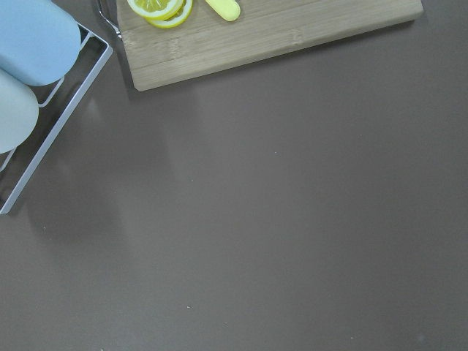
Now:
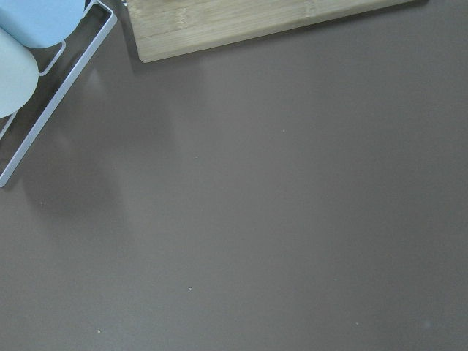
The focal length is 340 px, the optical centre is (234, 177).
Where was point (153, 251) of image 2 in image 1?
[153, 271]
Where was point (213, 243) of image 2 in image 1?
[213, 262]
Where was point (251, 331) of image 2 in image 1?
[250, 347]
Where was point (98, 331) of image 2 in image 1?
[100, 350]
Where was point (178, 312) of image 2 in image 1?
[179, 330]
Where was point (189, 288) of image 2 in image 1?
[190, 306]
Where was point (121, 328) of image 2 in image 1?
[123, 347]
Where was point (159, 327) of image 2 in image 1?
[160, 345]
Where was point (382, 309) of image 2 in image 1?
[377, 323]
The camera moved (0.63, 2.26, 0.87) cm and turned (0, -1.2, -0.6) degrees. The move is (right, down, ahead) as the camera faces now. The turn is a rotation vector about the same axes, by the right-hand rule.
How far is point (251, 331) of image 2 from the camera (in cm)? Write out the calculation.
Same point in image 1: (250, 347)
Lens distortion: small
With the camera's turn undone = (250, 347) rotated by (0, 1.2, 0.6) degrees = (255, 347)
Parallax in y = 347 - 331 = 16 px
Pixels from centre = 347 - 177 = 170 px
Depth = (focal length * move down - pixels from centre * move ahead) / parallax = (340 * 2.26 - 170 * 0.87) / 16 = (768.4 - 147.9) / 16 = 620.5 / 16 = 38.8 cm
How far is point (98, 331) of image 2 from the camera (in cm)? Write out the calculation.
Same point in image 1: (100, 350)
Lens distortion: small
With the camera's turn undone = (100, 350) rotated by (0, 1.2, 0.6) degrees = (106, 347)
Parallax in y = 347 - 331 = 16 px
Pixels from centre = 347 - 177 = 170 px
Depth = (focal length * move down - pixels from centre * move ahead) / parallax = (340 * 2.26 - 170 * 0.87) / 16 = (768.4 - 147.9) / 16 = 620.5 / 16 = 38.8 cm
